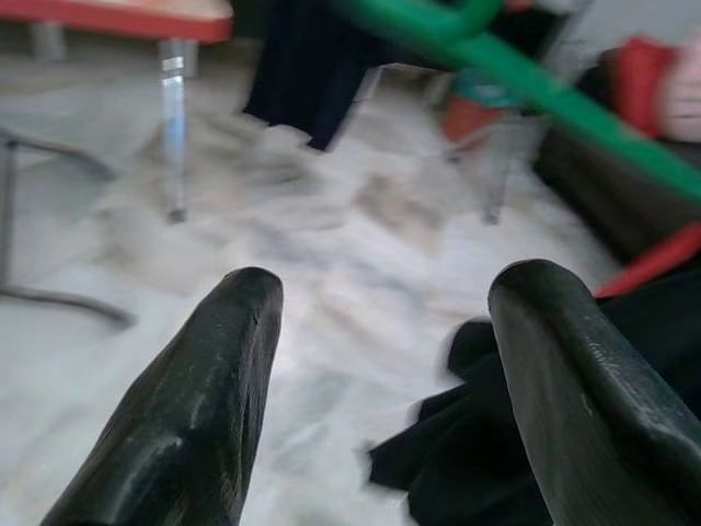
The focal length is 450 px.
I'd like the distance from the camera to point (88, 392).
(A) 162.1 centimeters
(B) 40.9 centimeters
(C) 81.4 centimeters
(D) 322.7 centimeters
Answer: C
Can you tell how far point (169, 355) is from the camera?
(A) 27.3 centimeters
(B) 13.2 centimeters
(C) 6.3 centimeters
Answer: C
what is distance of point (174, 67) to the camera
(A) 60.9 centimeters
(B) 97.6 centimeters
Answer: B
